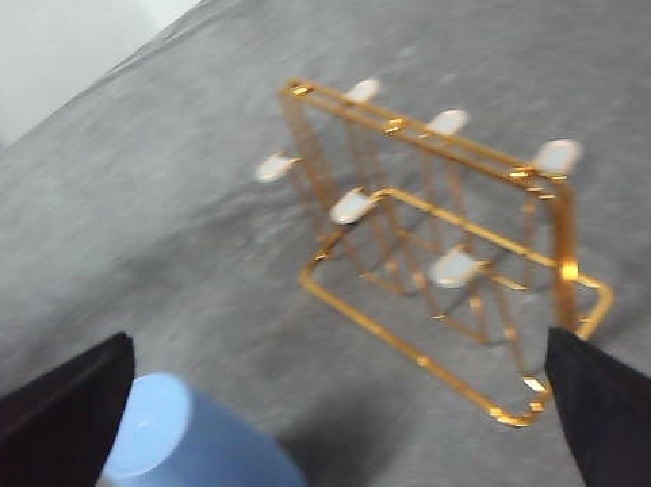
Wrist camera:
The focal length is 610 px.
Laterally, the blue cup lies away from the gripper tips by 79 mm to the left.
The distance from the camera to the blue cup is 314 mm.
